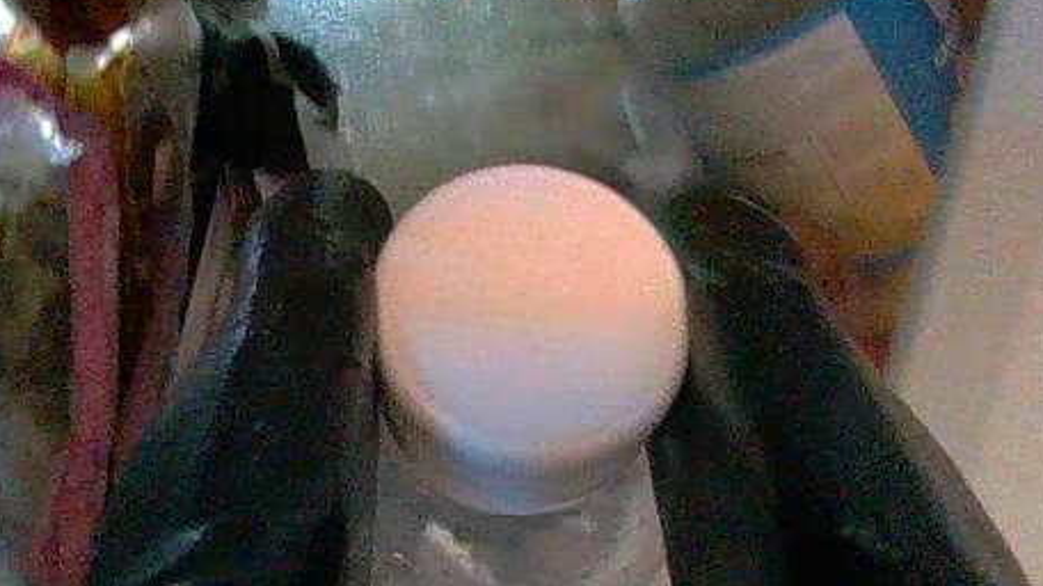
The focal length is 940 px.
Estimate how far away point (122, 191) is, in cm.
32.0
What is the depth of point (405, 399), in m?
0.08
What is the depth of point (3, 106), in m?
0.36
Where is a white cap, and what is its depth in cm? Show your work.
Location: (534, 335)
Opposite edges: (522, 165), (543, 510)
Apparent size = sqrt((543 - 522)**2 + (510 - 165)**2) = 346 px
Actual size ~ 3.1 cm
Depth = focal length * actual size / apparent size = 940 * 3.1 / 346 = 8.4 cm
